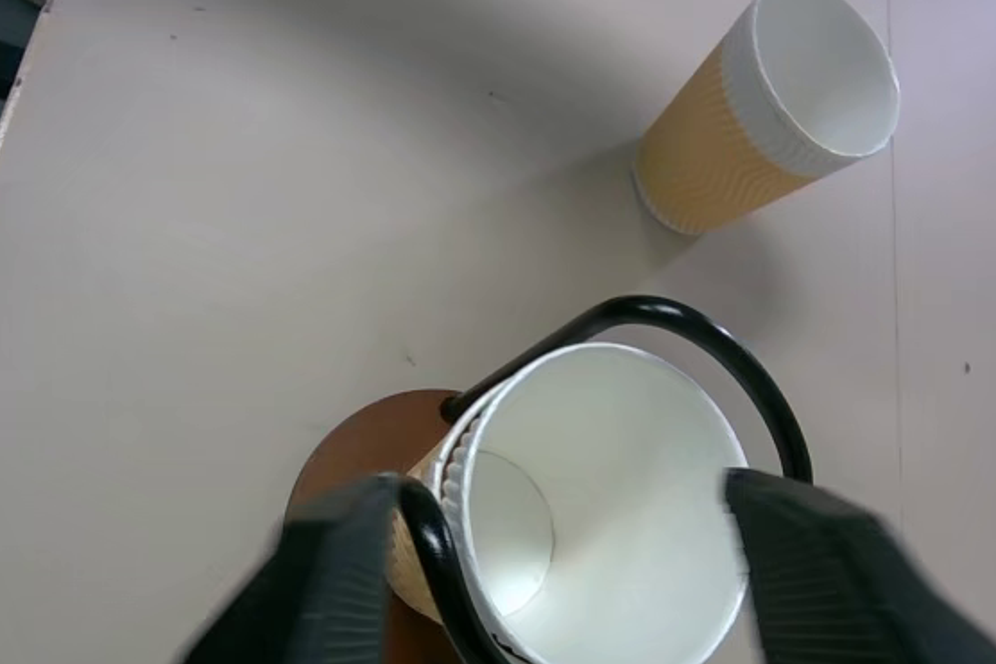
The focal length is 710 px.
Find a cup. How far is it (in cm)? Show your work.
Location: (789, 65)
Edges: (723, 39), (794, 190)
Size in the image = √((794 − 723)² + (190 − 39)²) = 167 px
Actual size ≈ 6.2 cm
Distance from the camera = focal length × actual size ÷ size in the image = 710 × 6.2 ÷ 167 = 26.4 cm
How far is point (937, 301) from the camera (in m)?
0.394
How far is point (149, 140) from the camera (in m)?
0.238
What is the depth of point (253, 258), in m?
0.245
